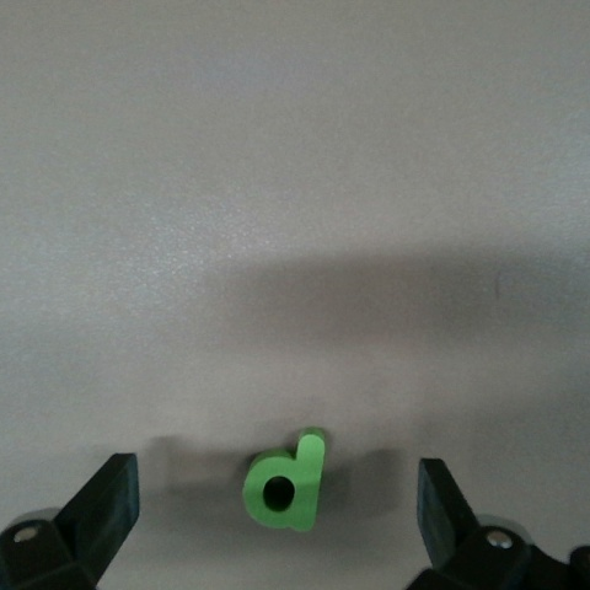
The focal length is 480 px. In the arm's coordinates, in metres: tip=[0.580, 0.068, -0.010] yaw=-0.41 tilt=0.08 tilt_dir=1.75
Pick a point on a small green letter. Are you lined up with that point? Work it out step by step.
Small green letter: at (282, 482)
Where the gripper would land: (278, 480)
Error right in the picture ~ 0.001 m
Error up in the picture ~ 0.002 m
Picture right, in the arm's axes = (cos(yaw), sin(yaw)) = (cos(-0.41), sin(-0.41)) = (0.917, -0.399)
Picture up, in the arm's axes = (-sin(yaw), cos(yaw)) = (0.399, 0.917)
Move = error right * picture right + error up * picture up = 0.001 * (0.917, -0.399) + 0.002 * (0.399, 0.917) = (0.002, 0.001) m
New position = tip + move = (0.580, 0.068) + (0.002, 0.001) = (0.582, 0.069) m
Length of the move = sqrt(0.002**2 + 0.001**2) = 0.002 m
Lined up (within 0.02 m)? 0.002 < 0.02, so yes
